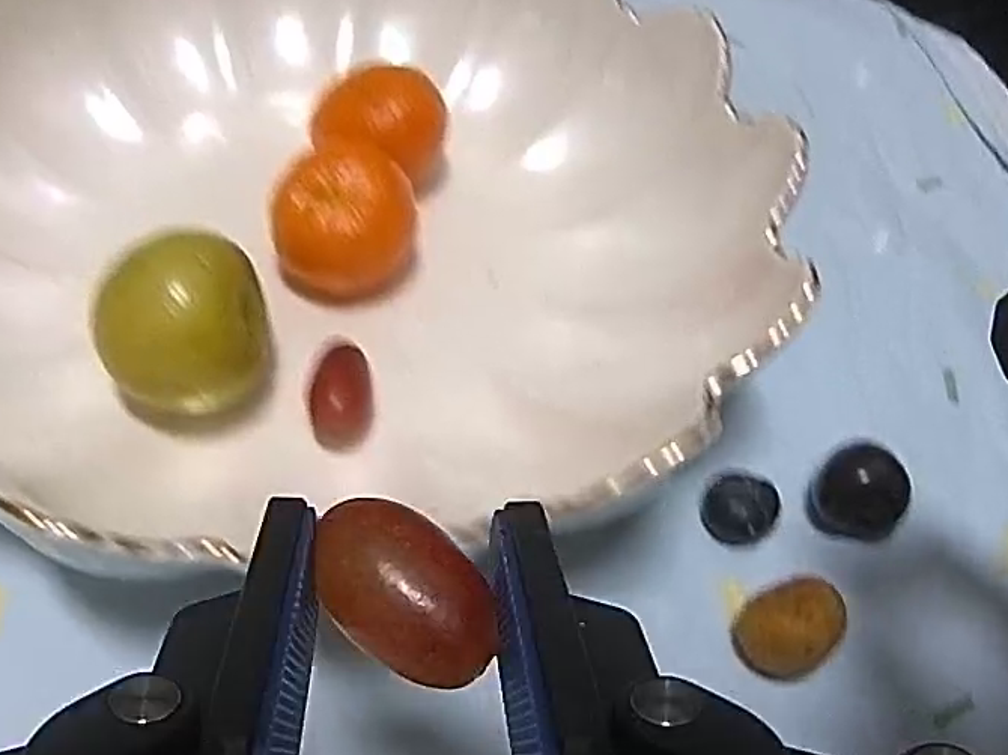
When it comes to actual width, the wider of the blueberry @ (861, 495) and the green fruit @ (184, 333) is the green fruit.
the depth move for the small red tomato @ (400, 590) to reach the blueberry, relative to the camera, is farther
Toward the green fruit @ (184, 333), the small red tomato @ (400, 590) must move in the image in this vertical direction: up.
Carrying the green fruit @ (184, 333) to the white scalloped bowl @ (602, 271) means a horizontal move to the right in the frame.
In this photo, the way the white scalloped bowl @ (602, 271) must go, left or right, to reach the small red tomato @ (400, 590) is left.
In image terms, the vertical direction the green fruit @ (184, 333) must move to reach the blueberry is down.
